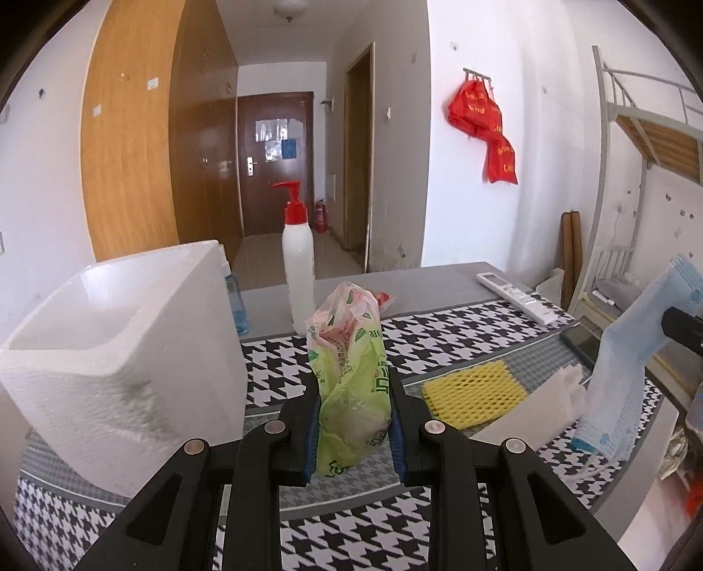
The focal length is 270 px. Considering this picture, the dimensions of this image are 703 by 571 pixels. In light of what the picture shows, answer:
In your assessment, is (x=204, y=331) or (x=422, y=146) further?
(x=422, y=146)

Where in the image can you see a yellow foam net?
[475, 393]

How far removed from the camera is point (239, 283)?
7.282 feet

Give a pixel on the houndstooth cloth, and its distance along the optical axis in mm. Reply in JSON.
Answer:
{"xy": [440, 343], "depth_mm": 350}

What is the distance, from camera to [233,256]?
2.659 m

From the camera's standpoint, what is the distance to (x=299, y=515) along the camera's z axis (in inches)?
6.24

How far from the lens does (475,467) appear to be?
0.063 metres

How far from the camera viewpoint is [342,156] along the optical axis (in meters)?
2.526

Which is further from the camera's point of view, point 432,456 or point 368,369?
point 368,369

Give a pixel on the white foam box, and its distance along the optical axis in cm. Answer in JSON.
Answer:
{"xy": [128, 352], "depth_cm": 8.0}

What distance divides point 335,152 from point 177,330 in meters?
3.186

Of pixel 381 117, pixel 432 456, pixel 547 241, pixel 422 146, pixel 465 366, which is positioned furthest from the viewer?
pixel 547 241

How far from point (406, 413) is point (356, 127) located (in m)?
2.827

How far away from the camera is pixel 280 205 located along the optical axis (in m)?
3.490

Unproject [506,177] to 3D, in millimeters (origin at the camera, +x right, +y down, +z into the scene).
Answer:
(871, -730, 1235)

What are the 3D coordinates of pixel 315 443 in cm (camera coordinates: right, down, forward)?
(-1.3, 4.7, 8.3)

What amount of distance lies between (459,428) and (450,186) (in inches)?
53.35

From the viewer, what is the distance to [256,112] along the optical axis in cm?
274.2

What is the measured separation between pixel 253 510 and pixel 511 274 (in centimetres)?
205.7

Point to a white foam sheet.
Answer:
[532,409]

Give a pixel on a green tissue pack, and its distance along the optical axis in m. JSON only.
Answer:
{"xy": [352, 374], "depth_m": 0.096}

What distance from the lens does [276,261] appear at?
2.690m
